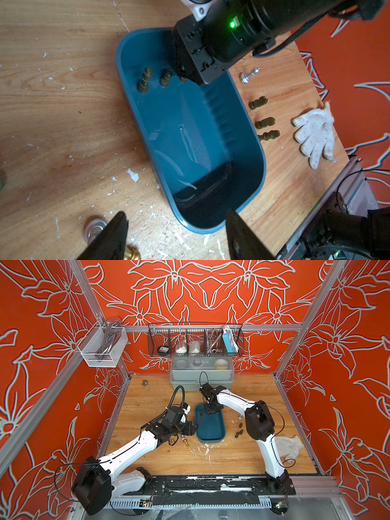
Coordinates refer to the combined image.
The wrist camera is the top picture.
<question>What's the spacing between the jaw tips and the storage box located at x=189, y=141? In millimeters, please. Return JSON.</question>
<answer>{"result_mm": 168}</answer>
